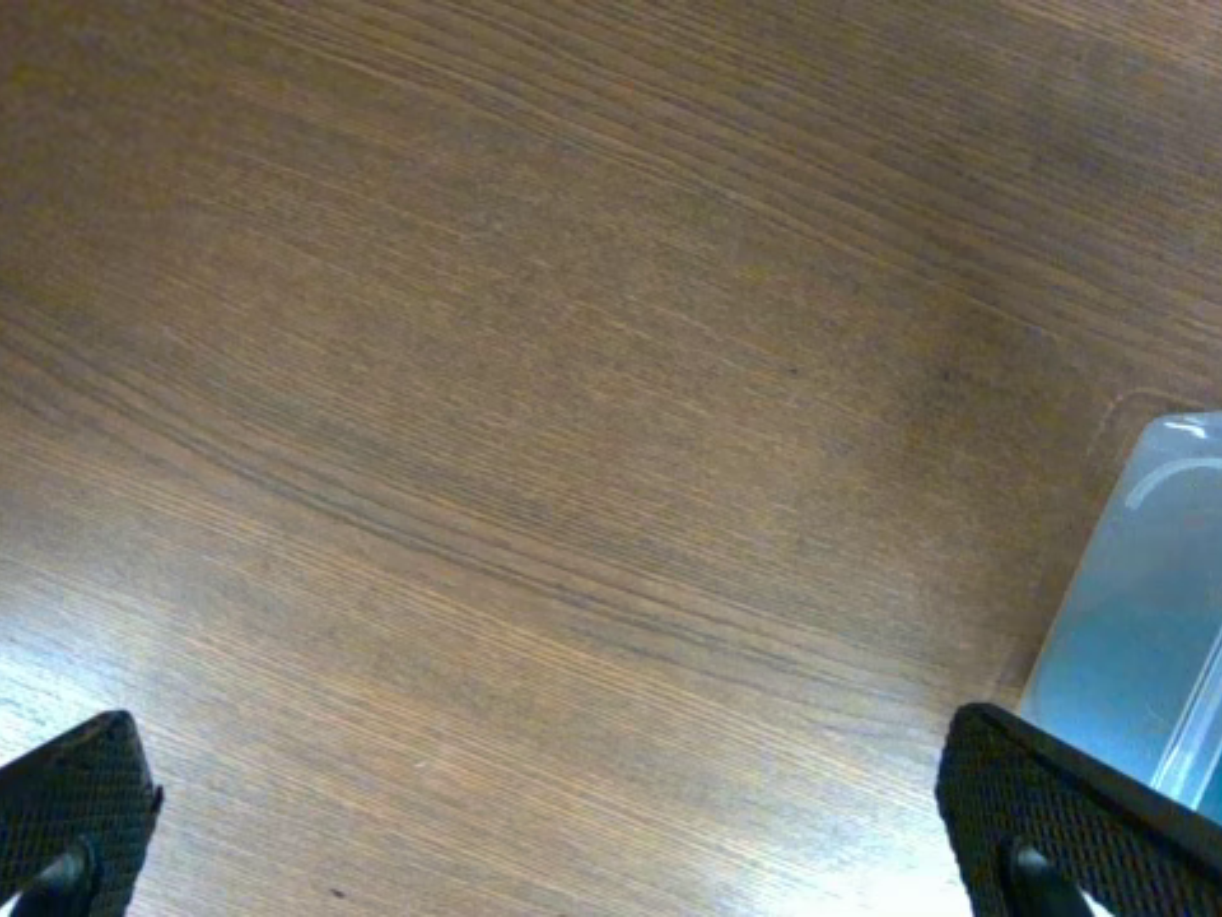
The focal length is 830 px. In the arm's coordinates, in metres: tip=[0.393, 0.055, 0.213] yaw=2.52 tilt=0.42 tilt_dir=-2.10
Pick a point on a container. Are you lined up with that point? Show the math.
Container: pixel (1200, 673)
Going straight down, the gripper lands at: (573, 523)
Error right in the picture: about 0.161 m
Error up in the picture: about -0.024 m
Picture right, in the arm's axes = (cos(yaw), sin(yaw)) = (cos(2.52), sin(2.52)) = (-0.813, 0.582)
Picture up, in the arm's axes = (-sin(yaw), cos(yaw)) = (-0.582, -0.813)
Move = error right * picture right + error up * picture up = 0.161 * (-0.813, 0.582) + (-0.024) * (-0.582, -0.813) = (-0.117, 0.113) m
New position = tip + move = (0.393, 0.055) + (-0.117, 0.113) = (0.276, 0.168) m
Distance to move = sqrt((-0.117)^2 + 0.113^2) = 0.163 m
Lined up (within 0.02 m)? 0.163 >= 0.02, so no
